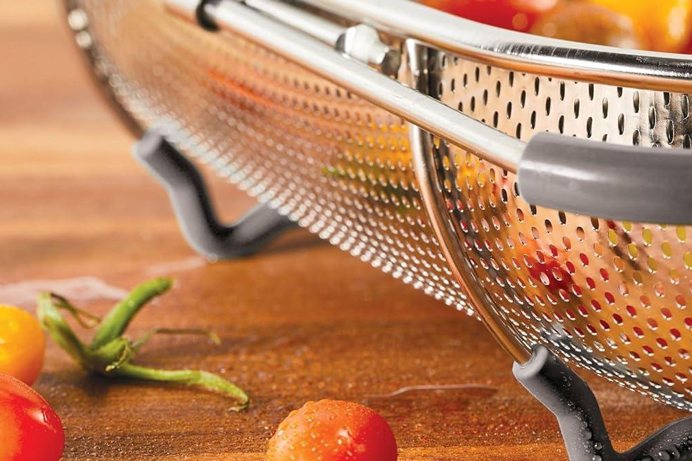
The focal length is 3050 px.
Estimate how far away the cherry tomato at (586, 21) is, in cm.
73.7
